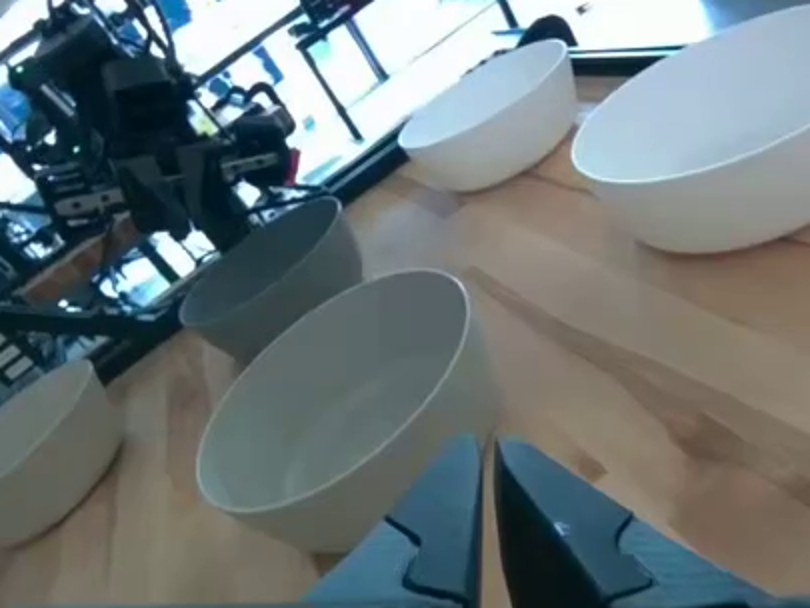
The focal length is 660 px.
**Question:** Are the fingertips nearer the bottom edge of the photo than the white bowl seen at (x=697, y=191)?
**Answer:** yes

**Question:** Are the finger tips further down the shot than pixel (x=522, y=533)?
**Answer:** no

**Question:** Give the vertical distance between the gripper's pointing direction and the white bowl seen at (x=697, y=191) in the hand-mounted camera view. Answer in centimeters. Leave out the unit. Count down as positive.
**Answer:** -2.1

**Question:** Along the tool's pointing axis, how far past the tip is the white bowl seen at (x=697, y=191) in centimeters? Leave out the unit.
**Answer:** 19.8

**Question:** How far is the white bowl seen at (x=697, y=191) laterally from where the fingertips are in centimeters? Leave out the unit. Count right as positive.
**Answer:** 10.2

